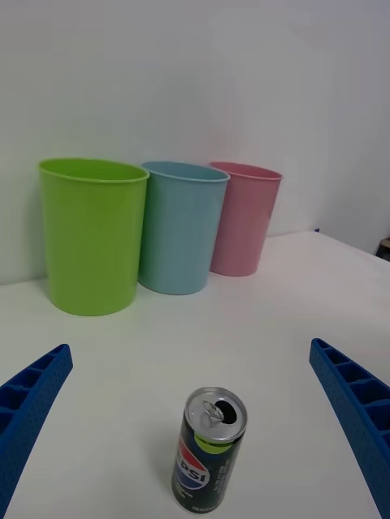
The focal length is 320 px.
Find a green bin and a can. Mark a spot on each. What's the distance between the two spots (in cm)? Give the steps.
Green bin: at (89, 234), depth ≈ 45.4 cm
Can: at (209, 448), depth ≈ 24.3 cm
Difference in the image plane ≈ 24.2 cm
Depth difference = 45.4 - 24.3 = 21.1 cm
Distance = sqrt(difference in the image plane^2 + depth difference^2) = sqrt(24.2^2 + 21.1^2) = 32.1 cm
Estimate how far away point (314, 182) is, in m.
0.996
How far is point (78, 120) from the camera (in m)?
0.525
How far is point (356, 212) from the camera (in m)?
1.247
